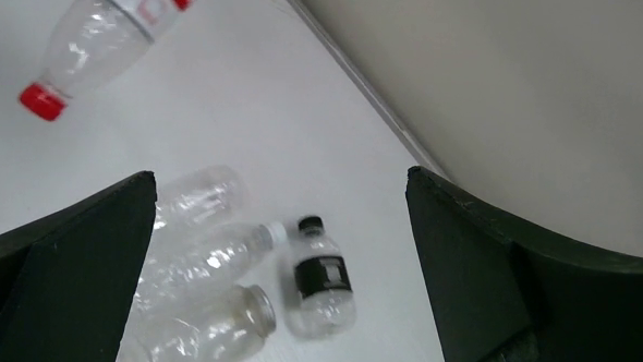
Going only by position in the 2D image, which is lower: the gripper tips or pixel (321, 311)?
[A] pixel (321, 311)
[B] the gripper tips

[A] pixel (321, 311)

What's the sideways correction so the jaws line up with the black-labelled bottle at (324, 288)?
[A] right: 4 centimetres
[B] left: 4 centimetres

[A] right: 4 centimetres

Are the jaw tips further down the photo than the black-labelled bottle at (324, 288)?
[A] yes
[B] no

[B] no

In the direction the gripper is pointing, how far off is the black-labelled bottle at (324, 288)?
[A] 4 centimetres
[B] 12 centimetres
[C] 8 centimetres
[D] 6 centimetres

[C] 8 centimetres

